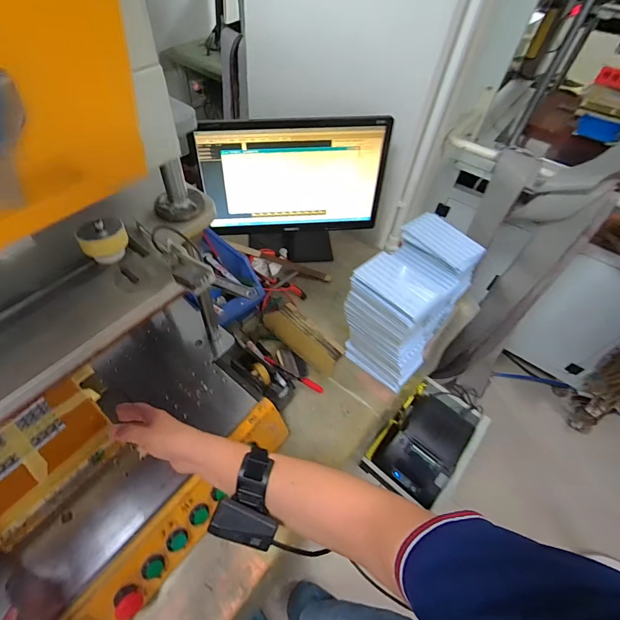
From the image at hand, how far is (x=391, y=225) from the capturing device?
1056 millimetres

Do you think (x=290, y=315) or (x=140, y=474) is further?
(x=290, y=315)

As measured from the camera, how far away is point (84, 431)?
486 mm

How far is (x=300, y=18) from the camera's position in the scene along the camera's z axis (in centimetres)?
88.3

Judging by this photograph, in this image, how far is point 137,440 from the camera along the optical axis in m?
0.427

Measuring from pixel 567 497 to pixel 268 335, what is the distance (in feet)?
3.819

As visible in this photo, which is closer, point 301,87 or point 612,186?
point 612,186

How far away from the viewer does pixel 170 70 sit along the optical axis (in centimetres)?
187.8

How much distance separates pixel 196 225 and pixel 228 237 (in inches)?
22.18

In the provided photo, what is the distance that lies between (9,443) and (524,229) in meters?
1.255

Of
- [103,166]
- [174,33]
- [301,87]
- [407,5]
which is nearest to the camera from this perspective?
[103,166]

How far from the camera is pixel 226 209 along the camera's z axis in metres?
0.845

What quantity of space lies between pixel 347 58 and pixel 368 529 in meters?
0.995

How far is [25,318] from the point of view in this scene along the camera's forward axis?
1.079ft

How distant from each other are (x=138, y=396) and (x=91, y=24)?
568 mm

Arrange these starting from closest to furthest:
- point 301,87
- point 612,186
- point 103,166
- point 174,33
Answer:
point 103,166 → point 612,186 → point 301,87 → point 174,33

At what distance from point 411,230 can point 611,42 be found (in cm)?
114.8

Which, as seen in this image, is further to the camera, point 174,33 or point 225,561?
point 174,33

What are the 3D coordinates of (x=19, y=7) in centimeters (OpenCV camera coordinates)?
(-14.8, -15.4, 16.3)

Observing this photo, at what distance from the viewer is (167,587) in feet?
1.738

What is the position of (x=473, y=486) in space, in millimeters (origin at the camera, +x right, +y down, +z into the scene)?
(658, 716, 1502)

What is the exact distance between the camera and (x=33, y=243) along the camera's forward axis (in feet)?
1.273

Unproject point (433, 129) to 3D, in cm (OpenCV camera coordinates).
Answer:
(30.6, -45.3, 88.3)
